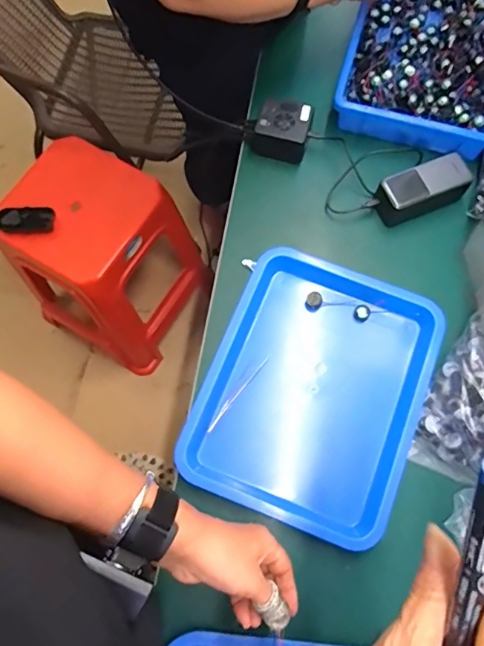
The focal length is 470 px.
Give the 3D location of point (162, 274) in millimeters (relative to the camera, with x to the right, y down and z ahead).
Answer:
(-251, -150, 1499)

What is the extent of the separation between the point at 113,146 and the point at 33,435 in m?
1.049

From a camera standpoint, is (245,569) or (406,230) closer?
(245,569)

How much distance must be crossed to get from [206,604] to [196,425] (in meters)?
0.205

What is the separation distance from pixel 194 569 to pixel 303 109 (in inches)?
24.14

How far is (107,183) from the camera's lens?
1.044 metres

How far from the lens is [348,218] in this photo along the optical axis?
2.270 ft

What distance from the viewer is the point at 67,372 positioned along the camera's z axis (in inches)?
54.46

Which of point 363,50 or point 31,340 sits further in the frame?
point 31,340

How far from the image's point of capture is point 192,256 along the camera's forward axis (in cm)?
126.7

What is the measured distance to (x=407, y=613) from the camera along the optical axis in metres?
0.208

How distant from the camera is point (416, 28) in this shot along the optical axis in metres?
0.794

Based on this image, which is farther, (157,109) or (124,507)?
(157,109)

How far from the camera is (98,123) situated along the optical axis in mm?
1162

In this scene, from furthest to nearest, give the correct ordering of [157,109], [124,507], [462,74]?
[157,109] → [462,74] → [124,507]

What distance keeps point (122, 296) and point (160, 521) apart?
0.772 metres

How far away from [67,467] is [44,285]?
1136 mm

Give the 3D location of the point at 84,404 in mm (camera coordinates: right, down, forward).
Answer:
(-459, 238, 1368)

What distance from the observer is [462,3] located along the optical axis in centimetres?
78.9

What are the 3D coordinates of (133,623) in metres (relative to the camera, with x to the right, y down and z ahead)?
(-0.084, 0.235, 0.357)

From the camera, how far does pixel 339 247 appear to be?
70.7 centimetres

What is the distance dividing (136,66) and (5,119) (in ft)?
2.087

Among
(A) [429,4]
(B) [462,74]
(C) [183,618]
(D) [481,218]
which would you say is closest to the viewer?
(C) [183,618]
